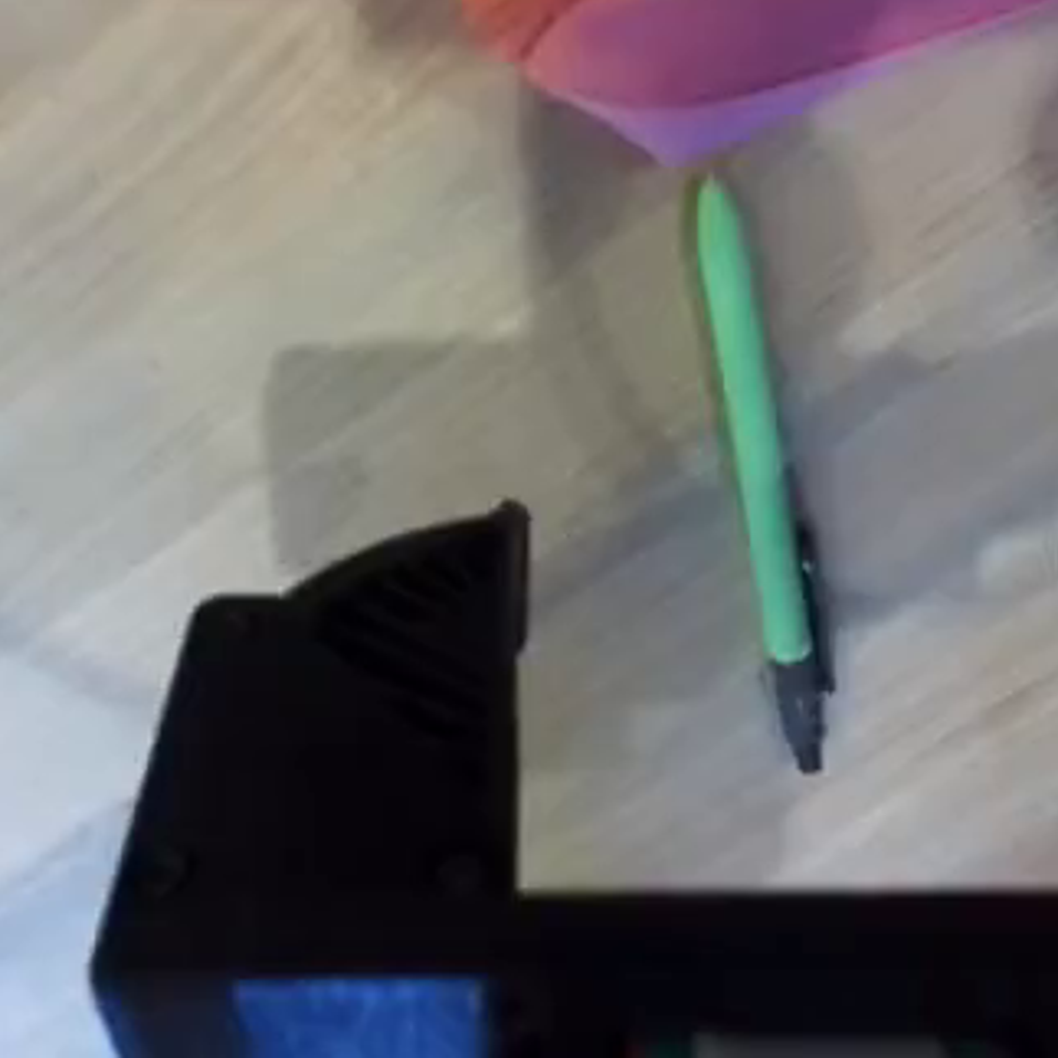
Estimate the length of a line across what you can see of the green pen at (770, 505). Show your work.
Actual size ~ 14.6 cm
Opposite edges: (714, 179), (817, 770)
Size in the image = sqrt((817 - 714)**2 + (770 - 179)**2) = 600 px
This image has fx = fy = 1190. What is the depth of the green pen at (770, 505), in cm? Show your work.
Distance = focal length * actual size / size in the image = 1190 * 14.6 / 600 = 29.0 cm
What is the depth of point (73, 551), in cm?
26.5
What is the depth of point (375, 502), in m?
0.270
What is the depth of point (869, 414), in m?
0.277
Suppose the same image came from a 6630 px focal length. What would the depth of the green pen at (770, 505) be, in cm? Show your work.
Distance = focal length * actual size / size in the image = 6630 * 14.6 / 600 = 161.3 cm
